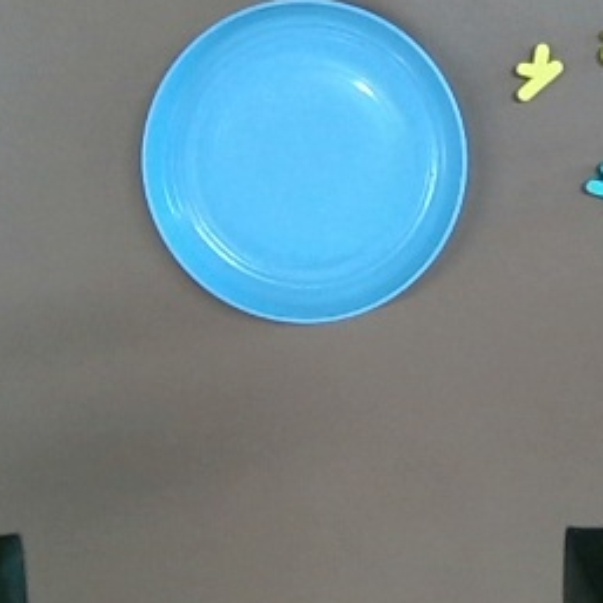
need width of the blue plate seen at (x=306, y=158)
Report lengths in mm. 196 mm
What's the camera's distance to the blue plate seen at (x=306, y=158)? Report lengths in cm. 57.0 cm
